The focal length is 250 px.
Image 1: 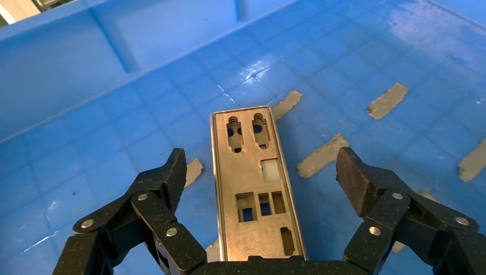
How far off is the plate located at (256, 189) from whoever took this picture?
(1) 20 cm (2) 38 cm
1
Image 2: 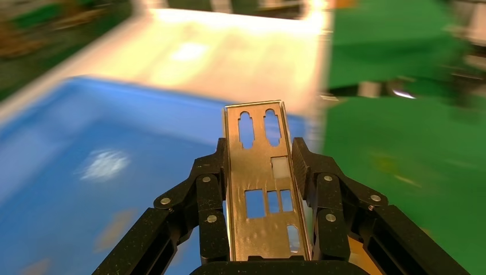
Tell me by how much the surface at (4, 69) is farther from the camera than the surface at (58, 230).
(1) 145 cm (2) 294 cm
1
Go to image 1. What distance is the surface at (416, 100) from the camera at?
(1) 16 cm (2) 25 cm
2
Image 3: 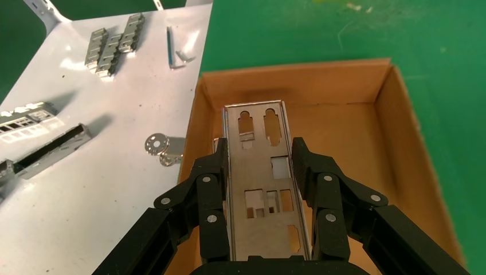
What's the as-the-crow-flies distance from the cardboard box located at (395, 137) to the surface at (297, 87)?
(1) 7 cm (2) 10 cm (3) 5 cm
2
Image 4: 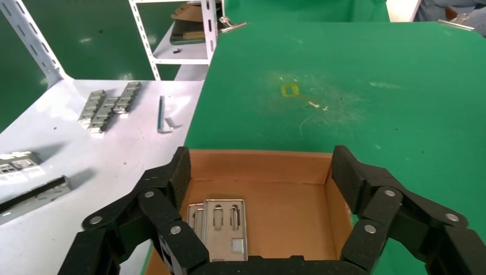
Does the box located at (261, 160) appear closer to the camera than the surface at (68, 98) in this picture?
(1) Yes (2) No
1
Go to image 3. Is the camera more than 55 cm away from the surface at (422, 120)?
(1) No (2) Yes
1
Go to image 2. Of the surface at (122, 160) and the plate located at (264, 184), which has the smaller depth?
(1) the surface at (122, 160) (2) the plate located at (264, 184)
2
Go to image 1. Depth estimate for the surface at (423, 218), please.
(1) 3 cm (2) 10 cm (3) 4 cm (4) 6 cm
2
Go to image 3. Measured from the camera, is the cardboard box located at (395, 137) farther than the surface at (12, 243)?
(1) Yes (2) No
2
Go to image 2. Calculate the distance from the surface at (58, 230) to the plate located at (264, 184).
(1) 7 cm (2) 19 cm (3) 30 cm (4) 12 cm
3
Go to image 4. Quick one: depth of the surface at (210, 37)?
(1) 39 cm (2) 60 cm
2
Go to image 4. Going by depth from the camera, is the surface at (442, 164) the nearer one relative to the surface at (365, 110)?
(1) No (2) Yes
2
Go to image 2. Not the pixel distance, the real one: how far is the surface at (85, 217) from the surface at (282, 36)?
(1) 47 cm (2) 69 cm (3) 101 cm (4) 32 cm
1
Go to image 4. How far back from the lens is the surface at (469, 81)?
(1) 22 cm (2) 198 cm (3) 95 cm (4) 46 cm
4
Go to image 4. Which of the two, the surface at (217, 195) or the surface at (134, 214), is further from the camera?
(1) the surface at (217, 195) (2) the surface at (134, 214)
1
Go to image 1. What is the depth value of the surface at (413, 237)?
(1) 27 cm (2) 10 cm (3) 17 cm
2
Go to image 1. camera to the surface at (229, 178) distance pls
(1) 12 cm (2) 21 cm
2
